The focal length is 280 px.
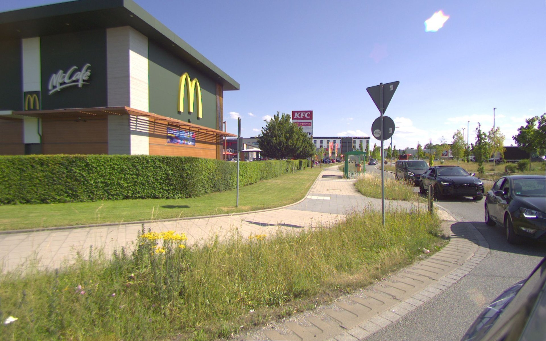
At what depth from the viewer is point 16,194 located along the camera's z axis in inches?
364

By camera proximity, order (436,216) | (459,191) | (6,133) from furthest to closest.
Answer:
(6,133), (459,191), (436,216)

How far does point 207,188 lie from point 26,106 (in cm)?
1395

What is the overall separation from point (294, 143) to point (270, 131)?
12.8 ft

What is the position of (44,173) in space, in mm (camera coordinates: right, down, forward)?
(-7575, 195, 9494)

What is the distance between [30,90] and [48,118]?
220cm

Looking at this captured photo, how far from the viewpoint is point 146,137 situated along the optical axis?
17197 mm

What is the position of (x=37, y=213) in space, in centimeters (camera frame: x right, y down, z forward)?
(-634, 123, 771)

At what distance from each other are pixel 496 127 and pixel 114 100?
5127 cm

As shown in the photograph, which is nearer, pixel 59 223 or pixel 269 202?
pixel 59 223

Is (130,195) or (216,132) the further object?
(216,132)

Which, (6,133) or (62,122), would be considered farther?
(6,133)

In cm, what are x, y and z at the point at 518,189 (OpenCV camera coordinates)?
(550, 49, 624)

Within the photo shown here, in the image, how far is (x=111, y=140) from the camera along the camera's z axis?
1619cm

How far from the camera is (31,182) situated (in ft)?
30.7

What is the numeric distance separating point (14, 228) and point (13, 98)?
16.9m

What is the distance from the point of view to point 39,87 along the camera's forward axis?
17.4 meters

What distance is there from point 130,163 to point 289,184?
10.1 meters

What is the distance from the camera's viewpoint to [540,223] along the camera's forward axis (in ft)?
17.4

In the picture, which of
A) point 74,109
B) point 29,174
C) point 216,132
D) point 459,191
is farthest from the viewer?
point 216,132

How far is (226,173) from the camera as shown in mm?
14485

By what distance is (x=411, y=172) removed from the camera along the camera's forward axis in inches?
861

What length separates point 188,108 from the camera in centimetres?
2195
